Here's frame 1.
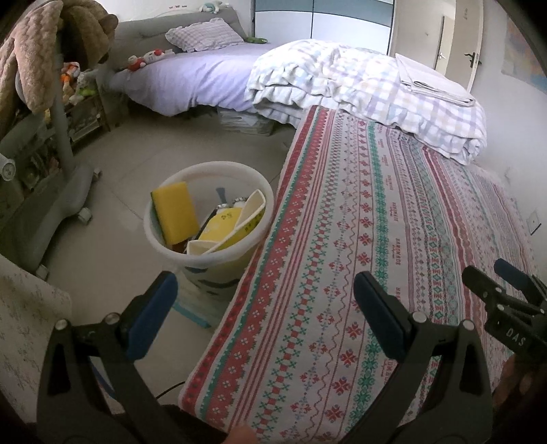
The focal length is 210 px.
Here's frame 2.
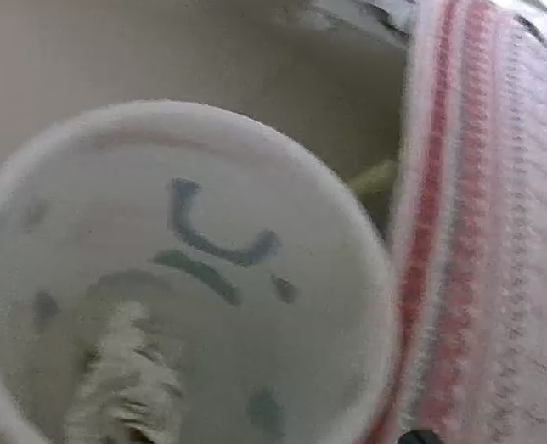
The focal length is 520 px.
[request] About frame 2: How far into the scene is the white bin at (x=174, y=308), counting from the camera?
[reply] around 0.359 m
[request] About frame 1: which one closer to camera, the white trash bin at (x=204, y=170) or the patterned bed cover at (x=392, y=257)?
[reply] the patterned bed cover
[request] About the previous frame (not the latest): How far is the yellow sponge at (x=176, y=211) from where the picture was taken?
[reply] around 0.289 m
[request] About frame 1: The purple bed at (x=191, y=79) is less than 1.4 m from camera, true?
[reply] yes
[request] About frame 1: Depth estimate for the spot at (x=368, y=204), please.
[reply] around 0.276 m
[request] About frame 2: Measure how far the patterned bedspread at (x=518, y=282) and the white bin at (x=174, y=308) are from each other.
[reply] around 0.228 m
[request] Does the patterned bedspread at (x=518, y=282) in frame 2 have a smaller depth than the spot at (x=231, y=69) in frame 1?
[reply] yes
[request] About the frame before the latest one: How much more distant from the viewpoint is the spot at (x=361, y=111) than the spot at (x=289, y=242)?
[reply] around 0.183 m
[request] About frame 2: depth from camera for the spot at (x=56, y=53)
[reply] around 0.629 m
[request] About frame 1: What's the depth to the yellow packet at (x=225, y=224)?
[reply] around 0.292 m
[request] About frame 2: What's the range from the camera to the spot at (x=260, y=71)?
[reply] around 0.746 m
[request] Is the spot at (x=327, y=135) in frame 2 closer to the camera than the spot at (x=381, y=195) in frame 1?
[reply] no
